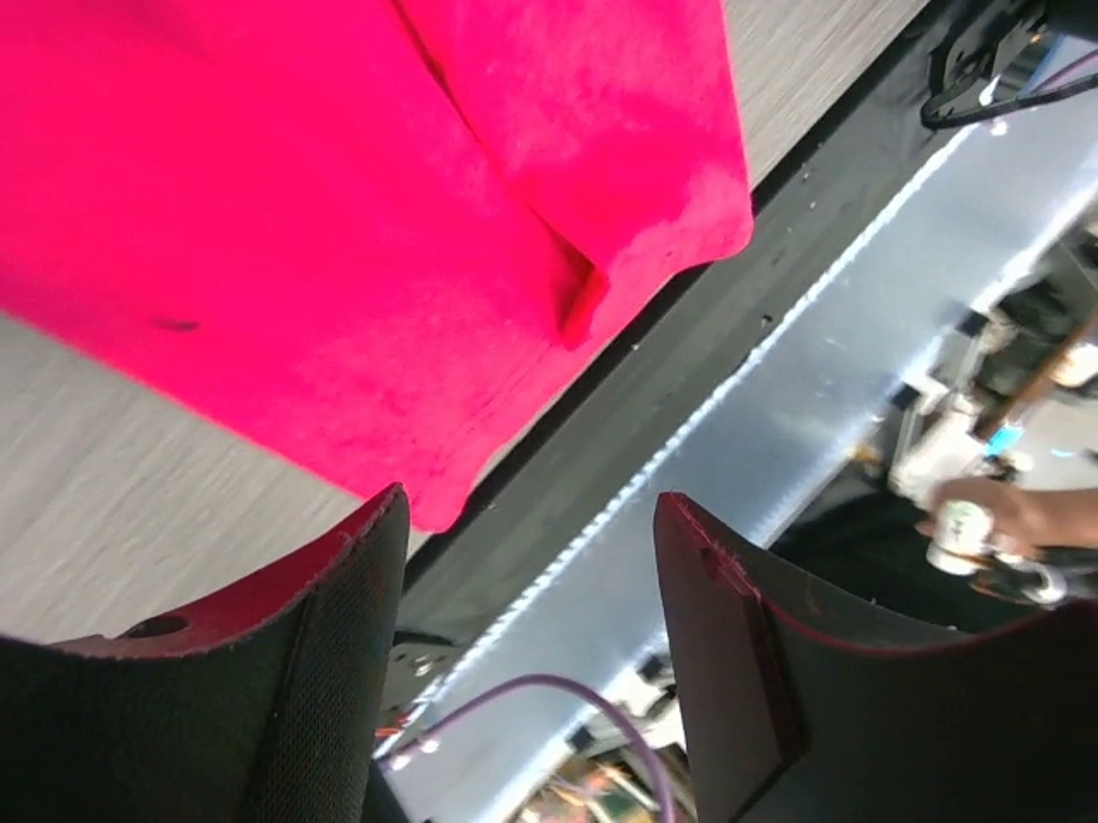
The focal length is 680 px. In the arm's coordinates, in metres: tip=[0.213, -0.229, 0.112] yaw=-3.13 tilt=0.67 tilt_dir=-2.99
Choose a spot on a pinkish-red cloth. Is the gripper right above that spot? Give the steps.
Pinkish-red cloth: at (352, 223)
Spot straight below the gripper: (337, 295)
Offset right in the picture ≈ 0.009 m
Offset up in the picture ≈ 0.022 m
Picture right, in the arm's axes = (cos(yaw), sin(yaw)) = (cos(-3.13), sin(-3.13)) = (-1.000, -0.012)
Picture up, in the arm's axes = (-sin(yaw), cos(yaw)) = (0.012, -1.000)
Move = offset right × picture right + offset up × picture up = 0.009 × (-1.000, -0.012) + 0.022 × (0.012, -1.000) = (-0.009, -0.022) m
New position = tip + move = (0.213, -0.229) + (-0.009, -0.022) = (0.204, -0.251) m
Length of the move = √((-0.009)² + (-0.022)²) = 0.024 m
Lined up (within 0.02 m)? 0.024 ≥ 0.02, so no
